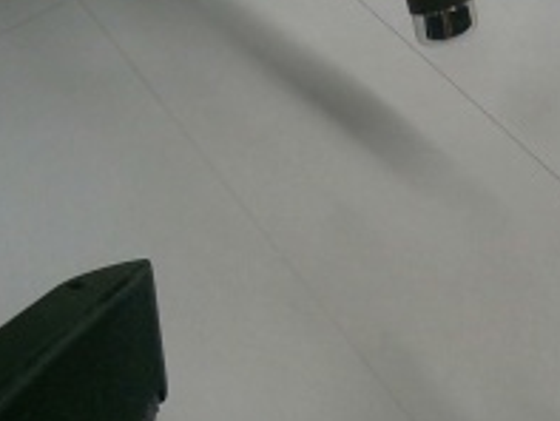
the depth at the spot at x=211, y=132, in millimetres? 243 millimetres
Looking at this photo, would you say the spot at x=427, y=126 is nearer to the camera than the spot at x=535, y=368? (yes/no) No
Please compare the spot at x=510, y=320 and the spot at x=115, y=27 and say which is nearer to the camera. The spot at x=510, y=320
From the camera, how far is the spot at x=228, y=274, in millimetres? 210 millimetres
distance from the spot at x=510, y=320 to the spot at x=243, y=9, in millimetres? 173 millimetres
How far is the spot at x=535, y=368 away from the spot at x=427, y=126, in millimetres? 97 millimetres
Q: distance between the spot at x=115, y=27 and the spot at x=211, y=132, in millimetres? 75 millimetres
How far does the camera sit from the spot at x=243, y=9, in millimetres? 275 millimetres
